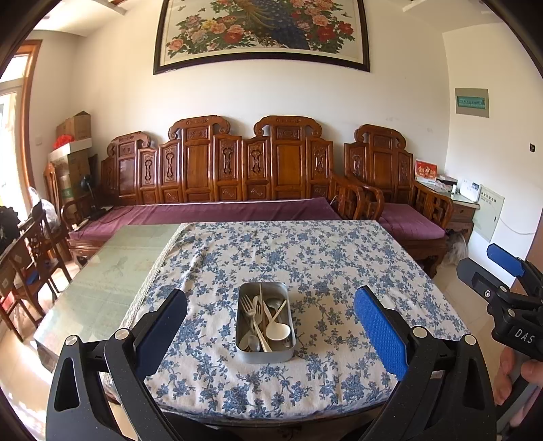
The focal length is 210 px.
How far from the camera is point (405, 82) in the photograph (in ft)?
4.08

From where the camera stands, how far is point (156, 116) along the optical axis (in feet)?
4.50

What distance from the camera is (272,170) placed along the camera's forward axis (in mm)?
1534

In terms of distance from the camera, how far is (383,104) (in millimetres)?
1363

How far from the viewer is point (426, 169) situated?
58.98 inches

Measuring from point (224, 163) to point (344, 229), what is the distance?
1042 mm

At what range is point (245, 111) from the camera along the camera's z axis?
1417 millimetres

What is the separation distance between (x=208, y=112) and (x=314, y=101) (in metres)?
0.84

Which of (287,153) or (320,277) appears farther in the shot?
(287,153)

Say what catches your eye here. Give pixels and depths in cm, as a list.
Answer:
- desk (102,282): 55.0 cm
- metal tray (265,324): 46.7 cm
- sofa (217,210): 139.5 cm
- table (339,258): 71.8 cm
- floral cloth (322,268): 67.1 cm

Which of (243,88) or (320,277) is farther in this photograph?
(243,88)

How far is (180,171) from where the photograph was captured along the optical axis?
4.955 feet

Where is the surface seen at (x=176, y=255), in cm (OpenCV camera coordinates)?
(-35.3, 9.4, 72.0)

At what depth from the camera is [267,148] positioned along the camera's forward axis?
149.2 centimetres

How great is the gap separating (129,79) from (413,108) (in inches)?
102.87

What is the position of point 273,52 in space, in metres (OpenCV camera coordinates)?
(0.014, -1.382, 1.181)

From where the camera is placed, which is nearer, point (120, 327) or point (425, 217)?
point (120, 327)

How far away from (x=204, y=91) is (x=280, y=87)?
1.954 feet
